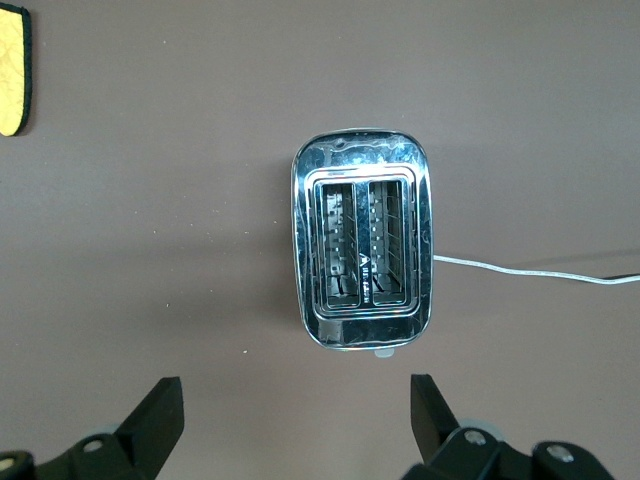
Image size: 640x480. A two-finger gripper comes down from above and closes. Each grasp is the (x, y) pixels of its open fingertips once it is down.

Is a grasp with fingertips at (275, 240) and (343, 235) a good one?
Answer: Yes

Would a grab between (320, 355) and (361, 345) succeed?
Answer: No

